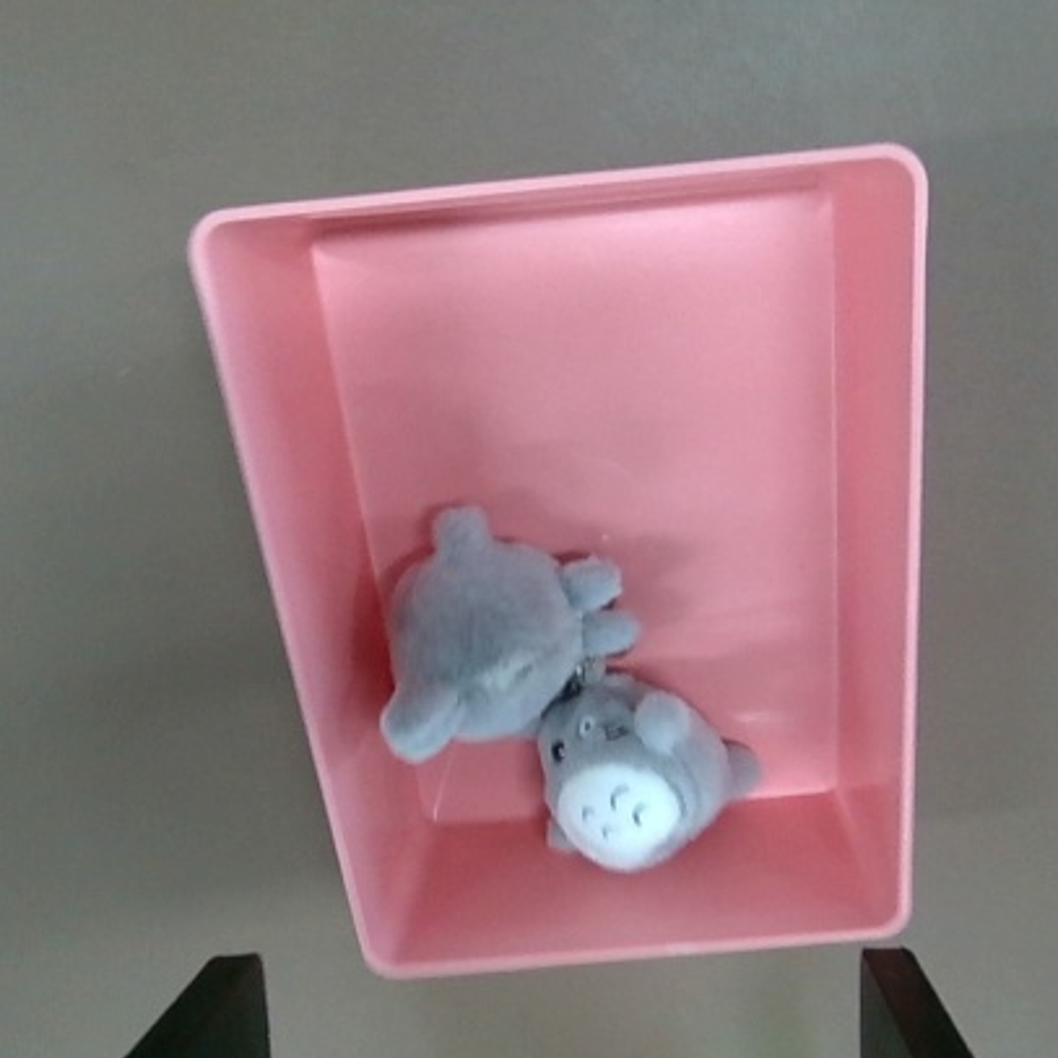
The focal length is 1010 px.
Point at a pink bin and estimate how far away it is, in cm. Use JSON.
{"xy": [661, 365], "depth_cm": 44.0}
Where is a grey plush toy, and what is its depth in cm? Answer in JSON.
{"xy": [638, 773], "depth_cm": 44.1}
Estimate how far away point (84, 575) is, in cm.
47.4
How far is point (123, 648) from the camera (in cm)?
48.9
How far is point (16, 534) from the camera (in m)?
0.465
